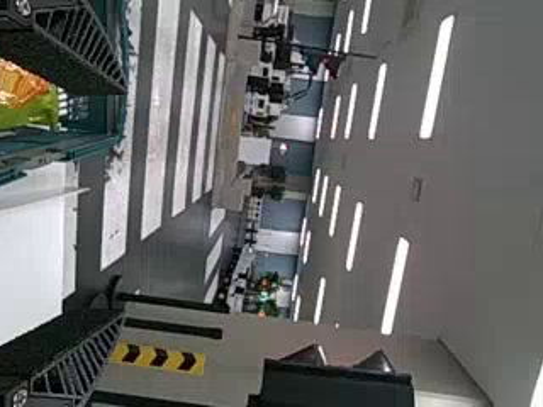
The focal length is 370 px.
What is the true 3D distance from pixel (501, 267) to pixel (355, 221)? Reply in plain English. From pixel (501, 267) to pixel (355, 221) it is 4.19 m.
Find out if pixel (231, 21) is farther than 10 m from the camera No.
What distance is pixel (284, 334) from the camera at? Reply in plain English. The camera's distance to pixel (284, 334) comes out to 2.95 m.
What depth would a depth sensor at the camera report for pixel (285, 72)? Reply in plain English. Looking through the camera, pixel (285, 72) is about 9.95 m away.
I'm trying to tell which is farther from the camera, pixel (274, 331) or pixel (501, 267). Reply in plain English. Measured from the camera, the farther of pixel (274, 331) and pixel (501, 267) is pixel (274, 331).
